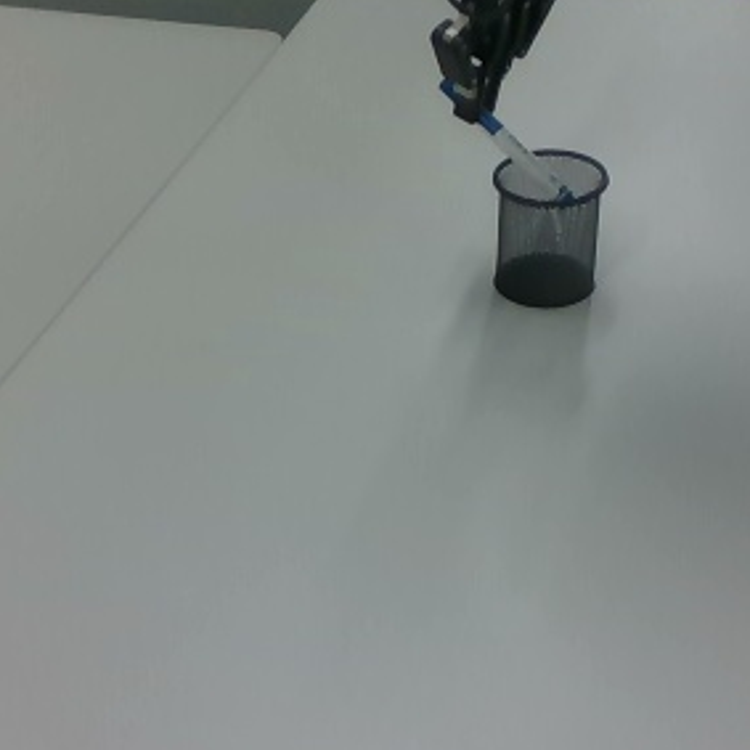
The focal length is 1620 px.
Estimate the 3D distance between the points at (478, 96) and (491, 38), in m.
0.058
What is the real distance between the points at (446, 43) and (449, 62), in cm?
2.5
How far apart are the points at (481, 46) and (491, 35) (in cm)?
1.9
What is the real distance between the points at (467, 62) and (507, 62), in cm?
6.4
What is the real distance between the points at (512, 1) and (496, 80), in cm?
7.6
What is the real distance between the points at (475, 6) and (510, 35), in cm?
6.7
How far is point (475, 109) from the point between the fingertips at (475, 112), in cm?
2.2
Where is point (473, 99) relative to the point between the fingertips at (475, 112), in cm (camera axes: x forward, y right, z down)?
-2.9, -0.6, -0.5
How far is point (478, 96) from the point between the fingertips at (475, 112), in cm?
3.1
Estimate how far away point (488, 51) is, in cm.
124.3
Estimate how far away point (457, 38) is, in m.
1.206
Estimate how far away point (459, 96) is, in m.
1.284
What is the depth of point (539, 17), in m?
1.277
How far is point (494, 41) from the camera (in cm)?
123.5
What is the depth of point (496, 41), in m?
1.235
